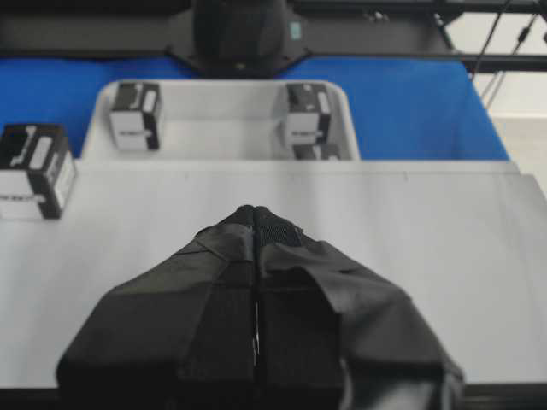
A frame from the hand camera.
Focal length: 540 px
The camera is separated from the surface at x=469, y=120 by 0.661 m.
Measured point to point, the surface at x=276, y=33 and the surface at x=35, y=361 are 0.505 m apart.
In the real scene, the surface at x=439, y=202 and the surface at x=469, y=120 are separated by 0.229 m, point to point.
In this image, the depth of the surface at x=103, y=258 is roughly 0.440 m.
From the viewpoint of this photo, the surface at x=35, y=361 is 0.384 m away.
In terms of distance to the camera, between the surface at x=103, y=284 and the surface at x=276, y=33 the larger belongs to the surface at x=276, y=33.
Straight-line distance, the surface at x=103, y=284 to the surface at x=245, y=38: 0.394 m.
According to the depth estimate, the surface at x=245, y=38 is 0.690 m from the camera.
